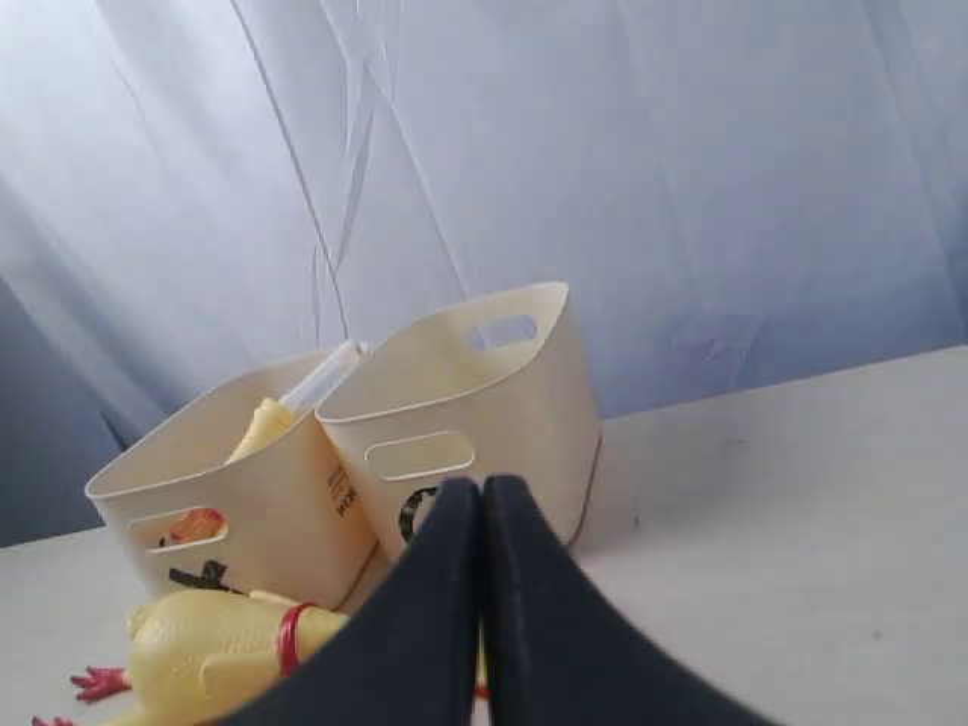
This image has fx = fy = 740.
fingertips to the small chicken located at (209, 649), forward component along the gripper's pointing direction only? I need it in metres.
0.268 metres

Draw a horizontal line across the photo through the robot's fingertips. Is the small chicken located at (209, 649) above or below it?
below

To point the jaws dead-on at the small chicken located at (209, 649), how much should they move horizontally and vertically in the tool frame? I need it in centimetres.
left by 16.6 centimetres / down by 27.5 centimetres

